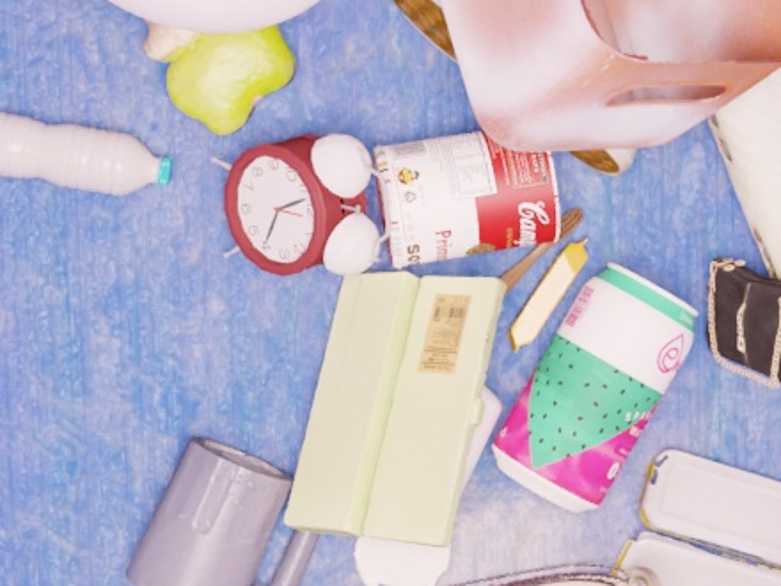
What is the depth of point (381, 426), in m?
1.09
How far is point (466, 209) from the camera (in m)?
1.09
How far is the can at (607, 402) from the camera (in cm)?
115.9
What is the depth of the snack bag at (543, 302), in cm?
118.1
